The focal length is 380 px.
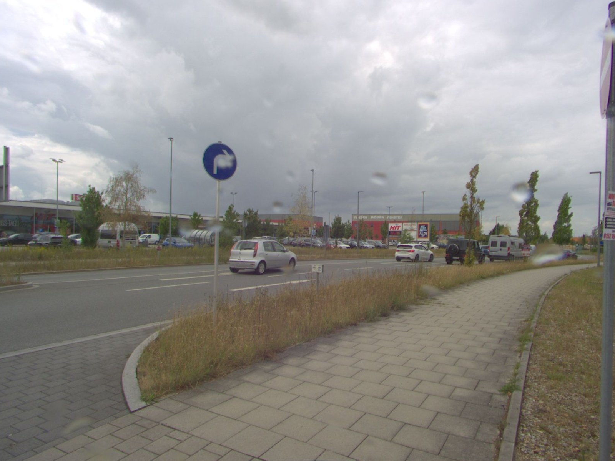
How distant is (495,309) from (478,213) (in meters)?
12.8

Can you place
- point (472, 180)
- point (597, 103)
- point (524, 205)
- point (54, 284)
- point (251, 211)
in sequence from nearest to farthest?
point (597, 103), point (54, 284), point (472, 180), point (524, 205), point (251, 211)

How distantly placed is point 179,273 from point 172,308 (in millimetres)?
7865

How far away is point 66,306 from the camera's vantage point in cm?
828

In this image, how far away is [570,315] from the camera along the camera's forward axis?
767cm

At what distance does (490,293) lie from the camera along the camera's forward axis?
37.4 feet

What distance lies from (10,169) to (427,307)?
16218 mm

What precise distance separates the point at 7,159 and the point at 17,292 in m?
7.94

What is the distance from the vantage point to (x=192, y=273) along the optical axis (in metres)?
16.2

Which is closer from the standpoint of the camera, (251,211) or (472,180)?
(472,180)

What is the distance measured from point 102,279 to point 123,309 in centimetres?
584

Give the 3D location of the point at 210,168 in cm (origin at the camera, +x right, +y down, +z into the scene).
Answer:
(-154, -95, 605)

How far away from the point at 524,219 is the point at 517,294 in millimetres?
21016

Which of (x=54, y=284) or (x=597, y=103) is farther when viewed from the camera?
(x=54, y=284)

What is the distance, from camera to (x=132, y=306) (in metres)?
8.53

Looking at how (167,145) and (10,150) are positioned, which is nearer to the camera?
(167,145)

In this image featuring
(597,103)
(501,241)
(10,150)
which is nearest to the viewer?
(597,103)

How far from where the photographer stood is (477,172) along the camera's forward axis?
65.5 ft

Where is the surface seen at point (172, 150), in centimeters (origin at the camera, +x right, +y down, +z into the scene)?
(-207, -118, 586)

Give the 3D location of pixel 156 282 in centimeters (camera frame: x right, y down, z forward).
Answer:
(-508, 167, 1278)

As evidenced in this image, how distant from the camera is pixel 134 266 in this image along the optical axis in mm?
18472

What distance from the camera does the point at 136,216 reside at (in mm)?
27892

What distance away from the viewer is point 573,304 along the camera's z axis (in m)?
9.28
